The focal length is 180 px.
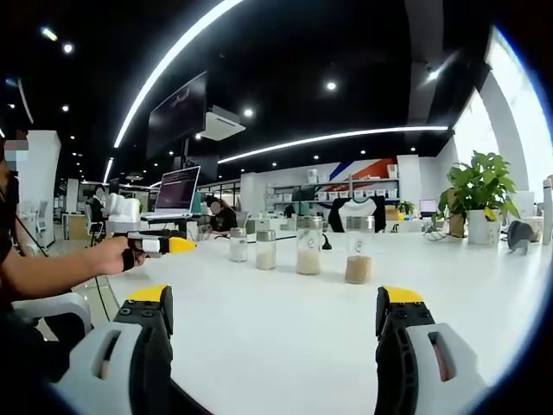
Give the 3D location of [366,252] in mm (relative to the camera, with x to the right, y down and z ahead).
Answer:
(158, 78, 281)

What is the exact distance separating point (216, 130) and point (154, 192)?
336.7 centimetres

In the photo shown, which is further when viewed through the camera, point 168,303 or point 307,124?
point 307,124

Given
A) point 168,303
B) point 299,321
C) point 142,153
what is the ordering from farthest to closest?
point 142,153 → point 299,321 → point 168,303

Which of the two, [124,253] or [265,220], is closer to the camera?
[124,253]

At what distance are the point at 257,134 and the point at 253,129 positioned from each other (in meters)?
0.261

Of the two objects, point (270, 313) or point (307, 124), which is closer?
point (270, 313)

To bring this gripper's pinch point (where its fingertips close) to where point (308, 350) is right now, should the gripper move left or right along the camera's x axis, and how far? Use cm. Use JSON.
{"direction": "right", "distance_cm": 1.9}

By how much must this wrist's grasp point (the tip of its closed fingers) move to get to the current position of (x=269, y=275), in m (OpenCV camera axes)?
(-0.024, 0.085, 0.231)

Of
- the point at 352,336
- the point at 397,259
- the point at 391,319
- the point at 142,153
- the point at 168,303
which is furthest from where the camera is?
the point at 142,153

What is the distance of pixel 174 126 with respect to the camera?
78.0 cm

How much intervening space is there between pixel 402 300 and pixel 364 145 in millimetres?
5451

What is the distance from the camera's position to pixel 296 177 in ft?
18.879

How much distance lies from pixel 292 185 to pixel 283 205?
0.682 m

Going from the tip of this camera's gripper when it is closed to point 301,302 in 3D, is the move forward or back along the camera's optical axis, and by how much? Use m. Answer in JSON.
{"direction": "forward", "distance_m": 0.107}

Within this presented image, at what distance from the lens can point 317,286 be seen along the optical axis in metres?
0.288

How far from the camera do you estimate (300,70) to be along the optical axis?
7.144 ft

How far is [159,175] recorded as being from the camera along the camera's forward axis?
4791 millimetres

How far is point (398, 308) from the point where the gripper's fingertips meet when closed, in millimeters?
80

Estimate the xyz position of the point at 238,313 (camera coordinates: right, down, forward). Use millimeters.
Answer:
(-46, 134, 200)

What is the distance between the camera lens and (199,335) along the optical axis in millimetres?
142

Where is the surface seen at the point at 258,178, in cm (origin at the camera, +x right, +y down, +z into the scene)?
(-54.3, -96.2, 602.2)

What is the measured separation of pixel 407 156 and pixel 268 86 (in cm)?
406.1

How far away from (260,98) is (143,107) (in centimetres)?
236.8

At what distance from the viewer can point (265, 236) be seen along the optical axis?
39.7 centimetres

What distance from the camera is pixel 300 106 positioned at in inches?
125.76

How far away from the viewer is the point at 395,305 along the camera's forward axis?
0.074 metres
